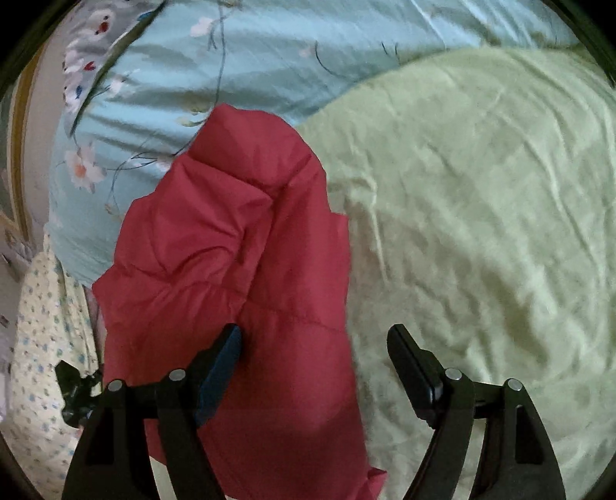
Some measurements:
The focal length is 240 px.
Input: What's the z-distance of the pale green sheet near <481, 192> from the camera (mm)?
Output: 117 mm
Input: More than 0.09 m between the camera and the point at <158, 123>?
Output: Yep
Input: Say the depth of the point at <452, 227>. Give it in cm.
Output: 12.3 cm
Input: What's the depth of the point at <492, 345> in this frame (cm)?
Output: 8.9 cm
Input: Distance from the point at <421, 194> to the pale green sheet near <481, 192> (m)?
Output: 0.043 m
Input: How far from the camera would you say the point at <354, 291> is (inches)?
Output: 6.4 in
